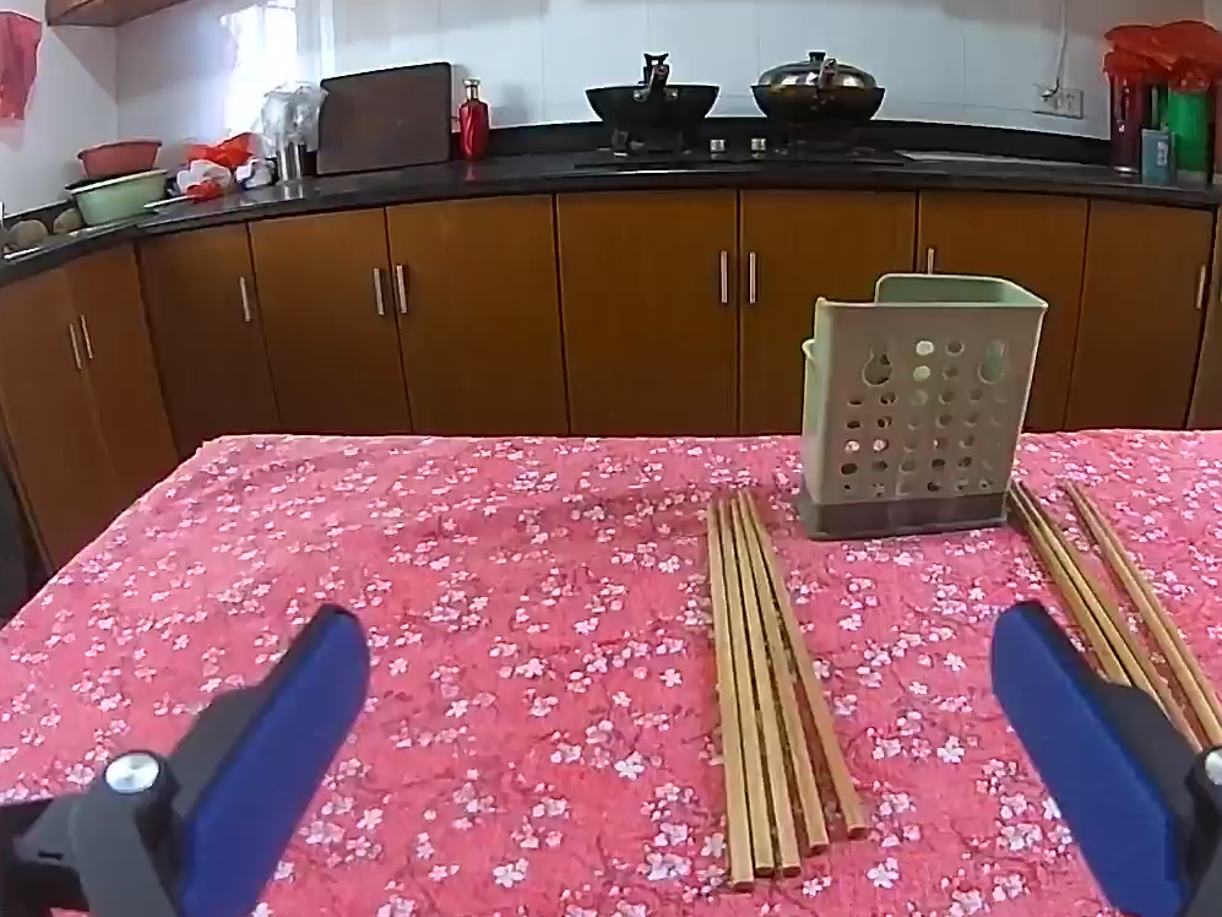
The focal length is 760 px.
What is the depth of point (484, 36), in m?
1.907
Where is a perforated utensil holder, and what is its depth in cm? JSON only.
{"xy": [916, 410], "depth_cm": 40.6}
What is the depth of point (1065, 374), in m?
1.626
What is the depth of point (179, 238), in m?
1.549
